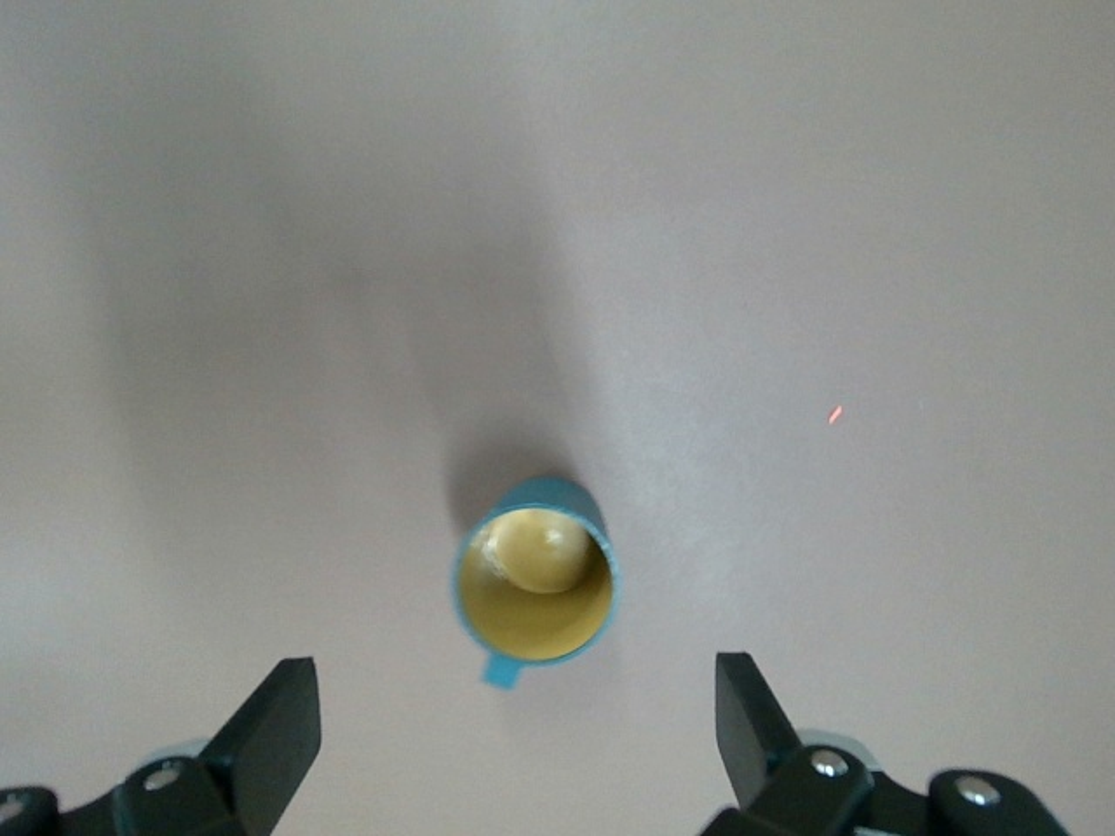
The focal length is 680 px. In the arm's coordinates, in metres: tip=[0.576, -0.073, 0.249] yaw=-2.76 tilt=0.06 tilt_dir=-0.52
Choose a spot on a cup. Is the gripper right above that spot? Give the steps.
Cup: at (539, 584)
Spot straight below the gripper: (556, 492)
Error right in the picture ≈ -0.012 m
Error up in the picture ≈ -0.056 m
Picture right, in the arm's axes = (cos(yaw), sin(yaw)) = (cos(-2.76), sin(-2.76)) = (-0.928, -0.372)
Picture up, in the arm's axes = (-sin(yaw), cos(yaw)) = (0.372, -0.928)
Move = error right · picture right + error up · picture up = -0.012 · (-0.928, -0.372) + (-0.056) · (0.372, -0.928) = (-0.010, 0.056) m
New position = tip + move = (0.576, -0.073) + (-0.010, 0.056) = (0.566, -0.017) m
Distance to move = √((-0.010)² + 0.056²) = 0.057 m
Lined up (within 0.02 m)? 0.057 ≥ 0.02, so no
